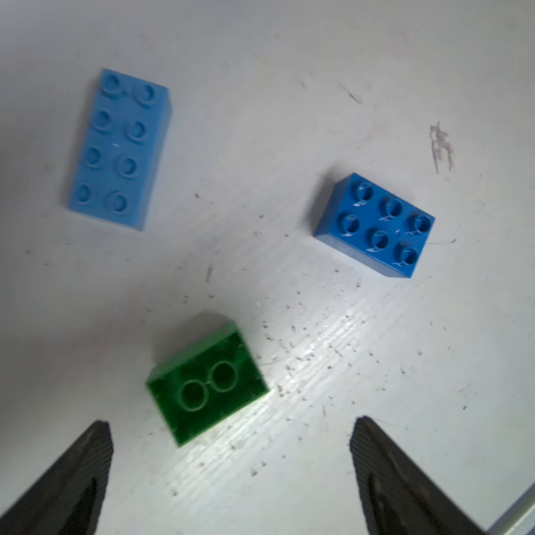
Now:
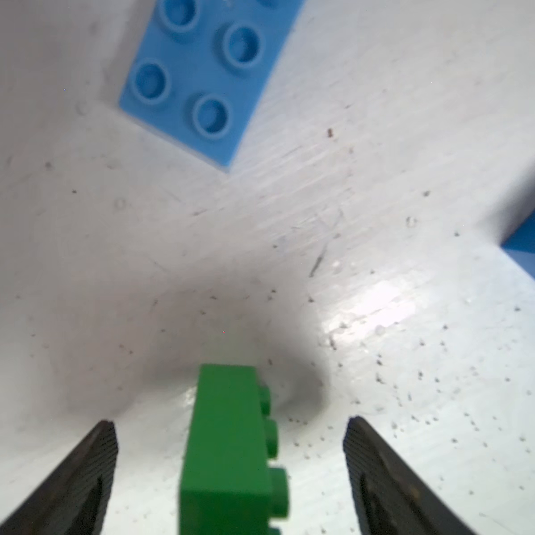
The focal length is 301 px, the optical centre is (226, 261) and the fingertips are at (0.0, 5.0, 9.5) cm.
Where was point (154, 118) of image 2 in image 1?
[90, 210]
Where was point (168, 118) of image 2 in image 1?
[97, 208]
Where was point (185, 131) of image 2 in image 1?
[108, 214]
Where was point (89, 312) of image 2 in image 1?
[68, 341]
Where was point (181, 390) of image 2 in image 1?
[141, 383]
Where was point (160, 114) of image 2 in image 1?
[92, 208]
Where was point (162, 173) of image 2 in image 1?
[102, 240]
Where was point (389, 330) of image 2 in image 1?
[265, 303]
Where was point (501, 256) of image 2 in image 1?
[316, 241]
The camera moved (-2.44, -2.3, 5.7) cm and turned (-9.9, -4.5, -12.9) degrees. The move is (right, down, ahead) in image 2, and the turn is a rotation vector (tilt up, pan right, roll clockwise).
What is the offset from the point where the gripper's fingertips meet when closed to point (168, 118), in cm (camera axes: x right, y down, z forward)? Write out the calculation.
In image 1: (97, 208)
Lens distortion: small
Without the rotation = (97, 208) rotated by (9.9, 4.5, 12.9) degrees = (139, 129)
Shift in x = 139 - 168 = -29 px
Pixels from centre = 139 - 226 = -87 px
Depth = (focal length * move right - pixels from centre * move ahead) / shift = (301 * (-2.44) - (-87) * 5.7) / (-29) = (-734.44 - (-495.9)) / (-29) = -238.54 / (-29) = 8.2 cm
Right of the camera ≈ -1.6 cm
Down from the camera ≈ -3.7 cm
From the fingertips = (right, down, depth) - fingertips = (-1.6, -3.7, 8.2) - (0.0, 5.0, 9.5) = (-1.6, -8.7, -1.3) cm
Between the fingers? no
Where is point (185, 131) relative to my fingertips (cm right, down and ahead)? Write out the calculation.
In image 1: (108, 214)
Lens distortion: small
Without the rotation = (108, 214) rotated by (9.9, 4.5, 12.9) degrees = (149, 137)
Shift in x = 149 - 185 = -36 px
Pixels from centre = 149 - 226 = -77 px
Depth = (focal length * move right - pixels from centre * move ahead) / shift = (301 * (-2.44) - (-77) * 5.7) / (-36) = (-734.44 - (-438.9)) / (-36) = -295.54 / (-36) = 8.2 cm
Right of the camera ≈ -1.1 cm
Down from the camera ≈ -3.3 cm
From the fingertips = (right, down, depth) - fingertips = (-1.1, -3.3, 8.2) - (0.0, 5.0, 9.5) = (-1.1, -8.3, -1.3) cm
Between the fingers? no
